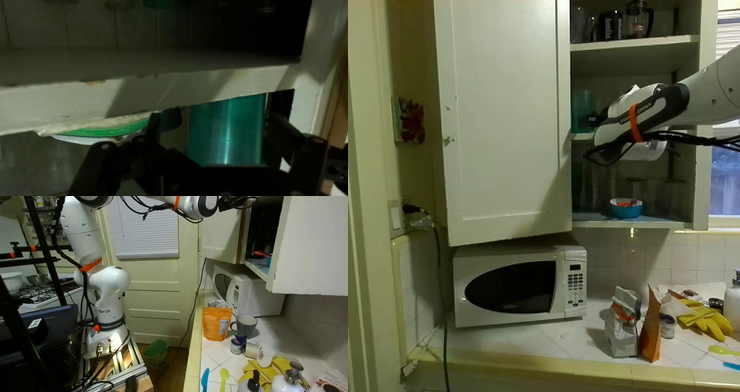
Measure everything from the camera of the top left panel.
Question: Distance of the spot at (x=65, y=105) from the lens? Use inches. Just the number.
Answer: 3.5

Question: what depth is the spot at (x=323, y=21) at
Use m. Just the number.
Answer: 0.151

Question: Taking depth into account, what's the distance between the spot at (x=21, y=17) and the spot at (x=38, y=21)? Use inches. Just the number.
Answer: 0.8

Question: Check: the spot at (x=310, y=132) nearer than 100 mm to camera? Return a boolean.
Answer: False

